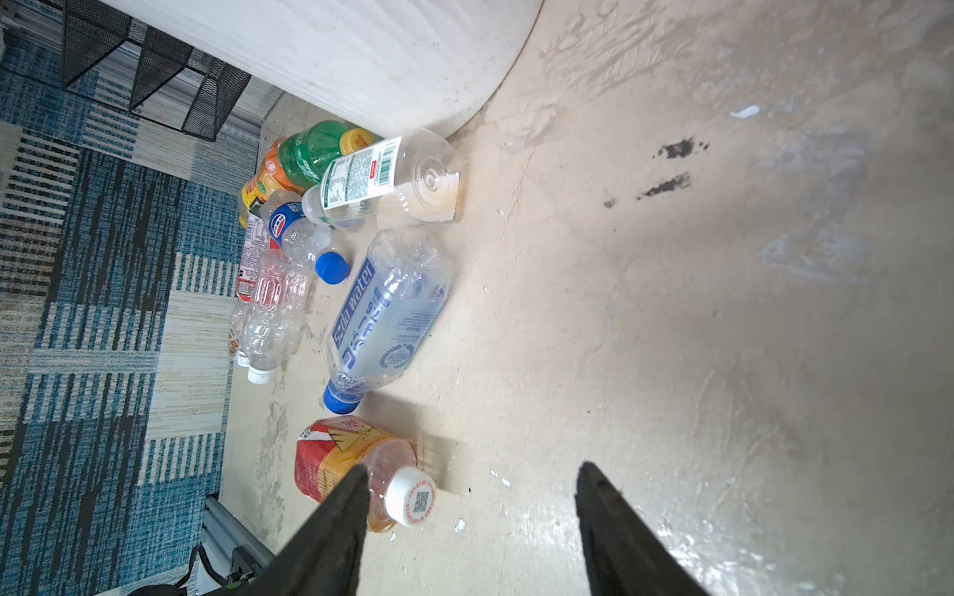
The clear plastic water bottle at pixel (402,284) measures 65 mm across.
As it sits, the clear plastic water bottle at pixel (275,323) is 58 mm tall.
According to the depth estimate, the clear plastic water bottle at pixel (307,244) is 365 mm from the camera.
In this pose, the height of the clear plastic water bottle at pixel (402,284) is 59 mm.
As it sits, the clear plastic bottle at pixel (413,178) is 63 mm tall.
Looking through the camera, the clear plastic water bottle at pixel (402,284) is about 224 mm away.
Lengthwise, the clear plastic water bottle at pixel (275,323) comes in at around 160 mm.
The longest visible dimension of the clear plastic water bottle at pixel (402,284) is 161 mm.
